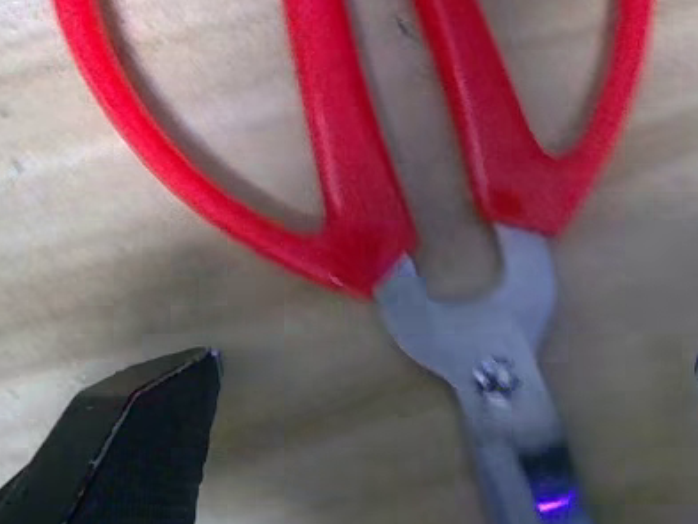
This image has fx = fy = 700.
(1) Need depth of the red-handled scissors located at 357,182 from the camera. A rough figure will do. Don't guess: give "absent" if it isn't shown.
Solution: about 103 mm
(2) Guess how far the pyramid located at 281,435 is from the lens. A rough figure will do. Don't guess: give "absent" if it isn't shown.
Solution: absent
(3) How far from the camera would you say the surface at 185,350 is? A rough figure will do.
Solution: about 96 mm
